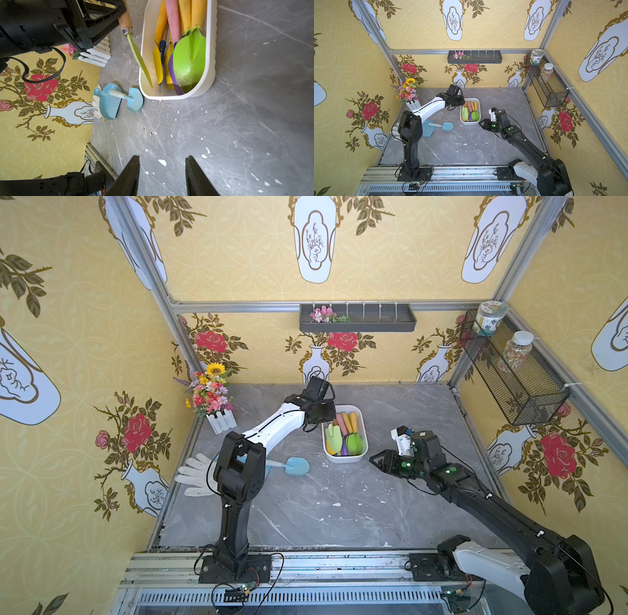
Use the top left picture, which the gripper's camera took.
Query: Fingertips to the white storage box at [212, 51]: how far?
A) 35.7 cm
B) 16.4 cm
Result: B) 16.4 cm
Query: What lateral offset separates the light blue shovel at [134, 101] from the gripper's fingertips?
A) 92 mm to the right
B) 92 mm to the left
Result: B) 92 mm to the left
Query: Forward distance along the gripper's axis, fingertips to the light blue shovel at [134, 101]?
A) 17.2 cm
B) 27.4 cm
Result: B) 27.4 cm
